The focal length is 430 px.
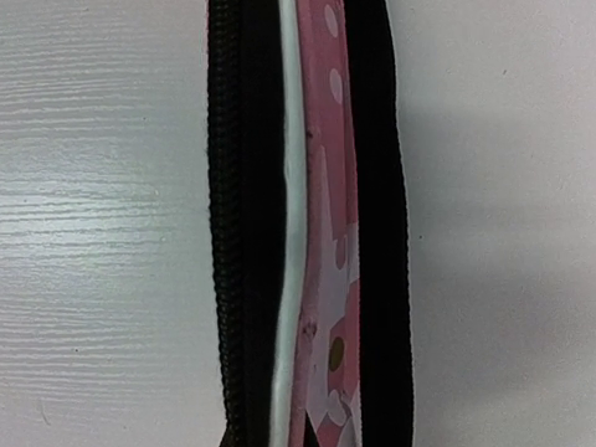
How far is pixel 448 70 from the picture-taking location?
0.691 ft

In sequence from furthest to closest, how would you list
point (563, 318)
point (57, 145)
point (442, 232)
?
point (563, 318) > point (442, 232) > point (57, 145)

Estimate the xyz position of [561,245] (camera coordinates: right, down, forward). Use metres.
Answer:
(0.165, 0.015, 0.232)

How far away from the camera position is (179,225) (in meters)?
0.194

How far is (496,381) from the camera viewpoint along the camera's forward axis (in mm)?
231

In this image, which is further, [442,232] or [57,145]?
[442,232]

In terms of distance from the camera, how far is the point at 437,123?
0.211 meters

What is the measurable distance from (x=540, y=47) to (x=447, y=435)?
243 millimetres

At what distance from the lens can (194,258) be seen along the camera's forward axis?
196 mm

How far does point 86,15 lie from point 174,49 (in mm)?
51

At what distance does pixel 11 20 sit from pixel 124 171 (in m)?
0.107

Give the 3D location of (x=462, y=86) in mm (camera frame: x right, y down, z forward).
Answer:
(90, -73, 212)

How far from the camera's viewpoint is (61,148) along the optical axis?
0.181m

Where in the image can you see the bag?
[320,159]

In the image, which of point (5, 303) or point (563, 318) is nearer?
point (5, 303)

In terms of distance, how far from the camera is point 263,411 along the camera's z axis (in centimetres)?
6.5

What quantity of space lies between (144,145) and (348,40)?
0.112m

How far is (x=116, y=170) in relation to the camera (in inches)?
7.35
